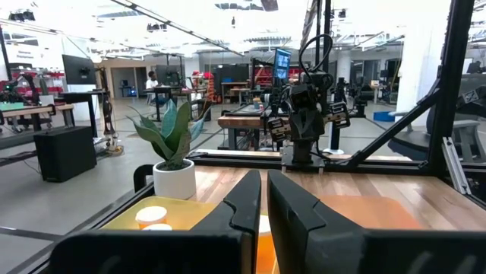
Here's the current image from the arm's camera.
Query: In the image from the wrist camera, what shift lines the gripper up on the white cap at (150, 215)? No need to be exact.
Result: 16cm to the left, then 19cm down
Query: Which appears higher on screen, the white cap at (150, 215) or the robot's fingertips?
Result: the robot's fingertips
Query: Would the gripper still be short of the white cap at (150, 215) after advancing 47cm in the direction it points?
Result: no
